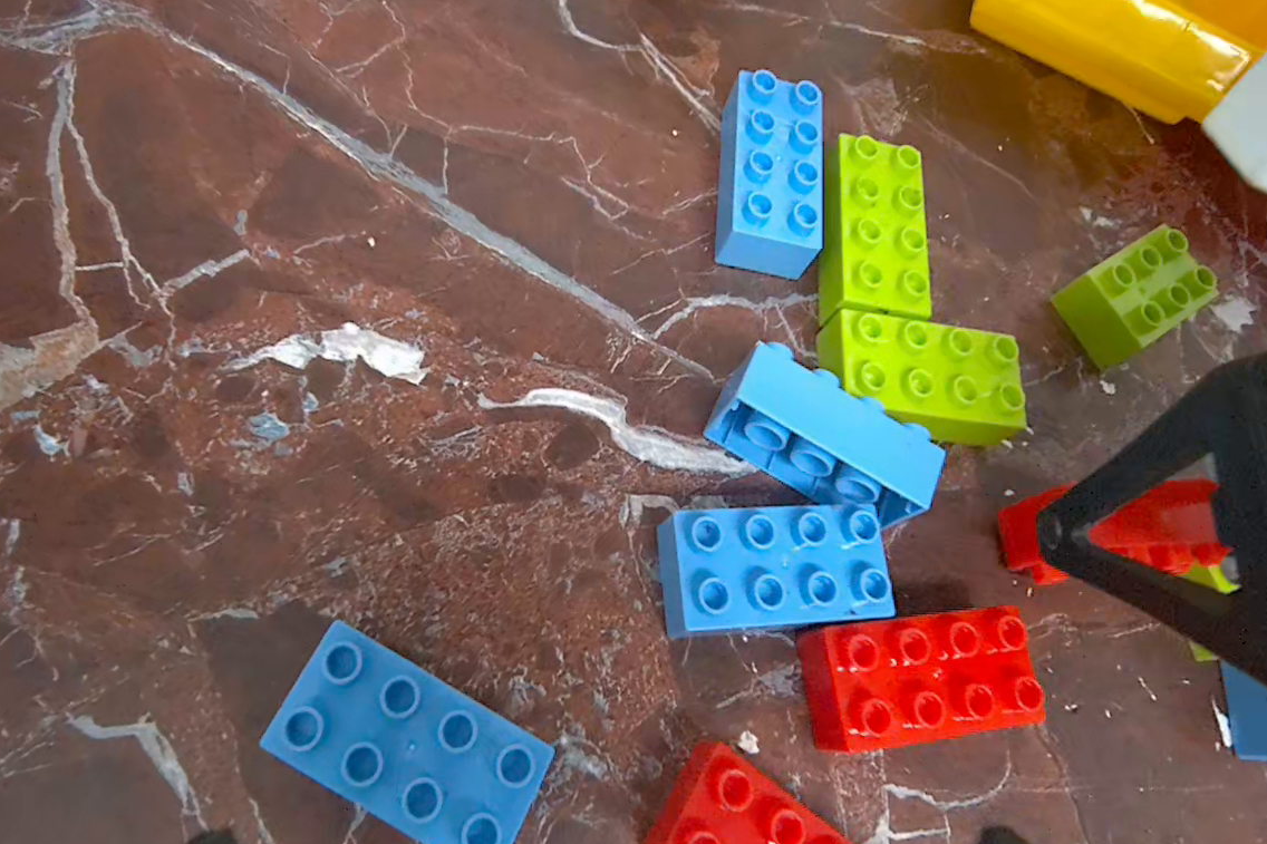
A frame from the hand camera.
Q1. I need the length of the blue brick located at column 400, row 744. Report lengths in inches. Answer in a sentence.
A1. The overall length of the blue brick located at column 400, row 744 works out to 2.5 in.

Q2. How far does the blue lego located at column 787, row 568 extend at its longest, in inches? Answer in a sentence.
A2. Along its longest axis, the blue lego located at column 787, row 568 measures 2.7 in.

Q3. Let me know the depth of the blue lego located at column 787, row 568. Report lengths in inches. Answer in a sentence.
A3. The blue lego located at column 787, row 568 is at a depth of 8.5 in.

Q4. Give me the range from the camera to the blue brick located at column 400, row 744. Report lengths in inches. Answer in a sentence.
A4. Along the camera's viewing axis, the blue brick located at column 400, row 744 is 7.2 in out.

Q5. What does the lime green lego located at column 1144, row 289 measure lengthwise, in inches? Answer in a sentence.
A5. In the real world, the longest dimension of the lime green lego located at column 1144, row 289 is about 2.0 in.

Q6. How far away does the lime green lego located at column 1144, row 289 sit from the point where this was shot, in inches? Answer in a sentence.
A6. The camera sees the lime green lego located at column 1144, row 289 at a depth of 10.8 in.

